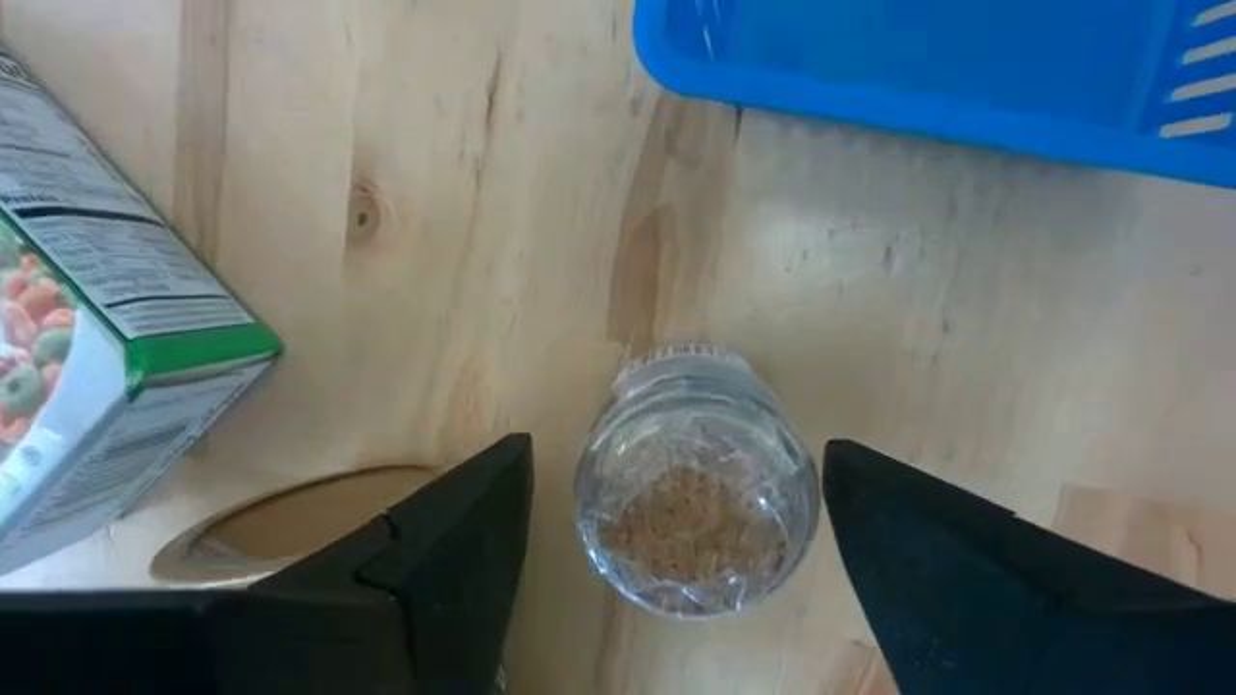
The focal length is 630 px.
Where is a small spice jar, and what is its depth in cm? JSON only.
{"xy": [696, 485], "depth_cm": 8.9}
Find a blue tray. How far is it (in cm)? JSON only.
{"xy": [947, 80], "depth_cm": 13.1}
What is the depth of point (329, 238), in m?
0.15
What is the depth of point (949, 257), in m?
0.14
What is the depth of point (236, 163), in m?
0.15
